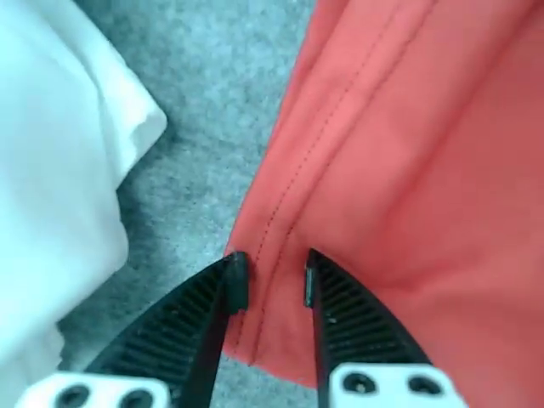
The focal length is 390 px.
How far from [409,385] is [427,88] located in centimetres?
7.5

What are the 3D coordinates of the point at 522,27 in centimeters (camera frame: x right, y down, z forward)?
(6.9, -4.6, 10.3)

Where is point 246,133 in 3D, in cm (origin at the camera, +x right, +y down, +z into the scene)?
(-0.5, -2.0, 11.6)

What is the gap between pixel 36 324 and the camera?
73 millimetres

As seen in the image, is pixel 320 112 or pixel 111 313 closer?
pixel 320 112

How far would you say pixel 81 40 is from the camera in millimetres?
103

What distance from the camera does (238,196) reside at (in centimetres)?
12.1

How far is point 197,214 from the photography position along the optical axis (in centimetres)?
12.3

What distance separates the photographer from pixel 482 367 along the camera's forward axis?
12.4 cm

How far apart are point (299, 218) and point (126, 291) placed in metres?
0.064

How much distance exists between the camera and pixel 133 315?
0.134 m

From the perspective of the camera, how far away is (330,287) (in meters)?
0.104

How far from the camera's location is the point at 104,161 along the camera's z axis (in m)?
0.104

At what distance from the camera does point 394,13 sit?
103mm

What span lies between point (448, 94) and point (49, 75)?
3.98 inches

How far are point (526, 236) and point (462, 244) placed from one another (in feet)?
0.059

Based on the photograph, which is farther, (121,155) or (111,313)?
(111,313)

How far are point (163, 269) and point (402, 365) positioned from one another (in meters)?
0.080

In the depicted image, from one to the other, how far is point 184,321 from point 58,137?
52mm

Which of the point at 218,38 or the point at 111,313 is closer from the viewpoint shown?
the point at 218,38

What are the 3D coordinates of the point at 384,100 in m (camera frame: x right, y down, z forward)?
(0.034, -0.028, 0.109)
